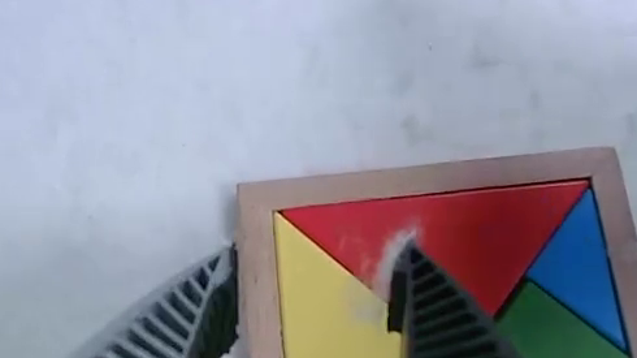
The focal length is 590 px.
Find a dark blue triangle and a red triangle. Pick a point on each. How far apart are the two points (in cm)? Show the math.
Dark blue triangle: at (572, 271), depth ≈ 17.1 cm
Red triangle: at (485, 236), depth ≈ 17.4 cm
Difference in the image plane ≈ 2.6 cm
Depth difference = 17.4 - 17.1 = 0.3 cm
Distance = √(difference in the image plane² + depth difference²) = √(2.6² + 0.3²) = 2.6 cm
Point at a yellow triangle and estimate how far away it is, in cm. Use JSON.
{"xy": [341, 353], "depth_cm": 16.8}
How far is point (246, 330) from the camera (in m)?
0.178
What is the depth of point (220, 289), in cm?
11.6
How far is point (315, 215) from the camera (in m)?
0.177
